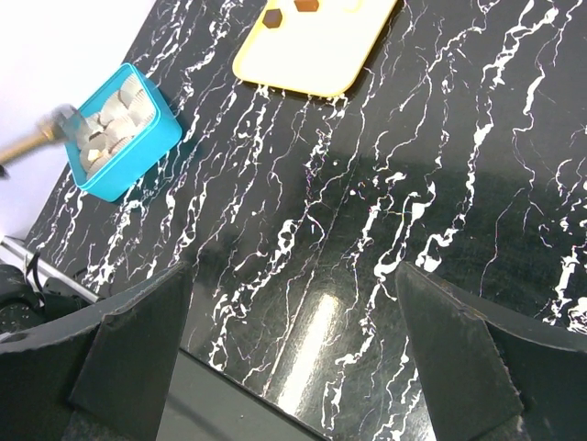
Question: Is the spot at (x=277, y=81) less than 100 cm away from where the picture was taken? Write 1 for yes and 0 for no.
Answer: 1

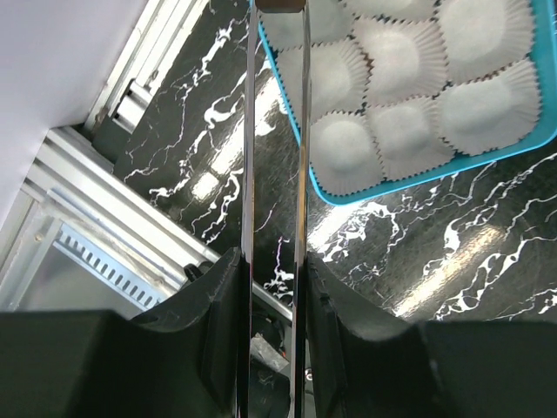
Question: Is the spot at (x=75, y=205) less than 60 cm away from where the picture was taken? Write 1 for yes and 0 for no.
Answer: 1

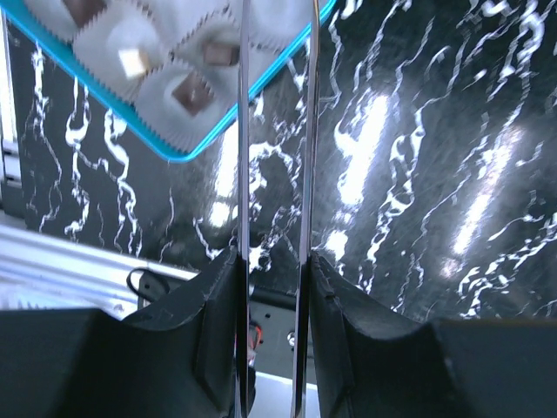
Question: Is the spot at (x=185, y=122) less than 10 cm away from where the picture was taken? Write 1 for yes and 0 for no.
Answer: 0

